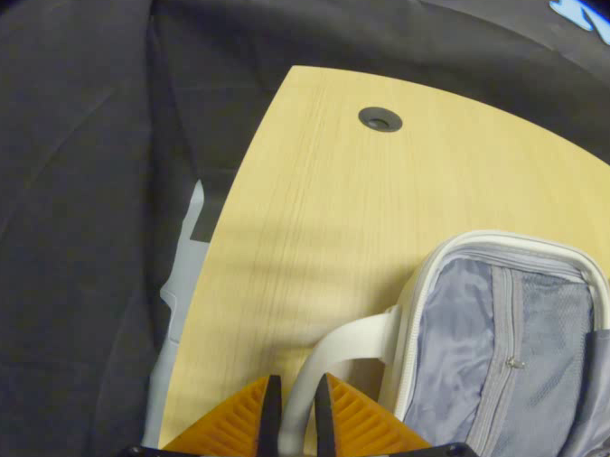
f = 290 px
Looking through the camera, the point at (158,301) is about 96.1 cm away.
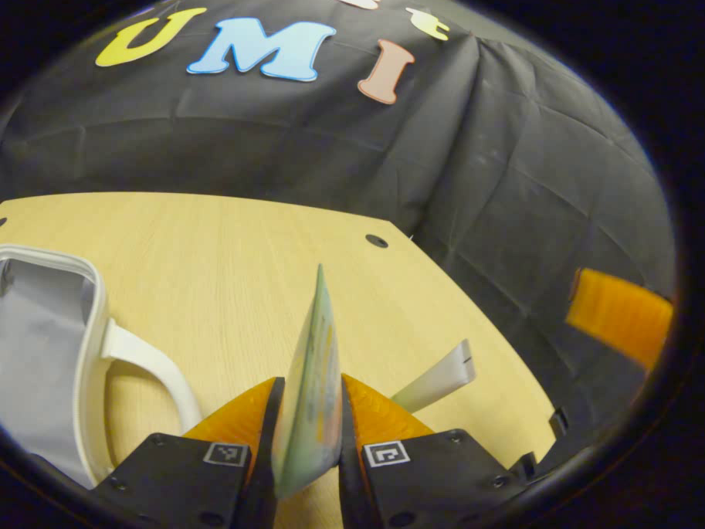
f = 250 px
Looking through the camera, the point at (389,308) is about 37.7 cm away.
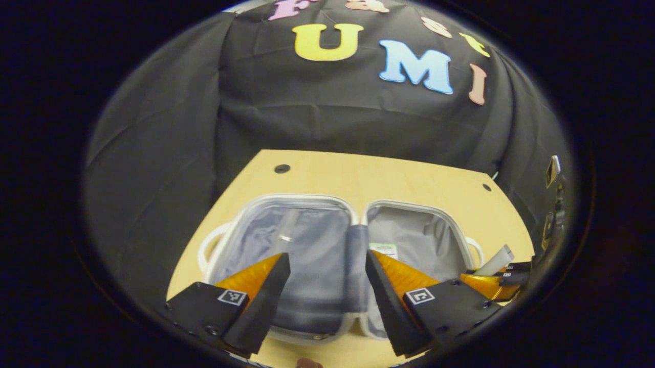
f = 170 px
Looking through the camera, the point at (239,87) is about 70.4 cm away.
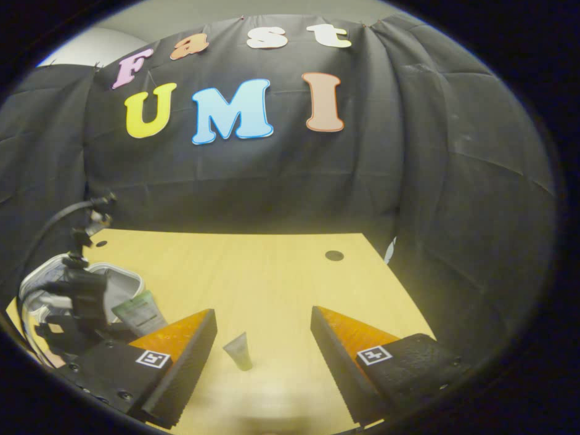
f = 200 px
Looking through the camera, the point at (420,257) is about 68.7 cm away.
